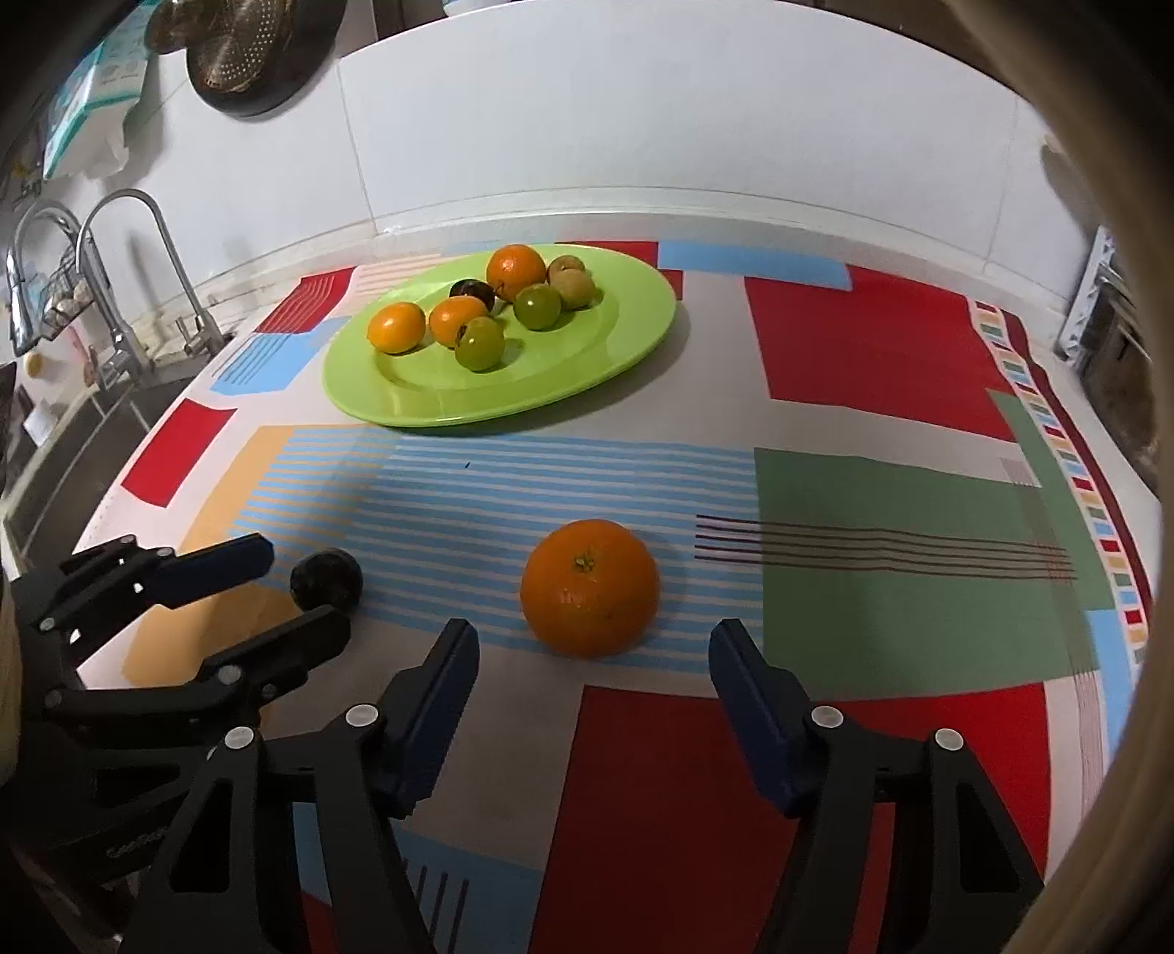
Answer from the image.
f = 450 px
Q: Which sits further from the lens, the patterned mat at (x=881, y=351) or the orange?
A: patterned mat
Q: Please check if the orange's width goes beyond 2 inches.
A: nope
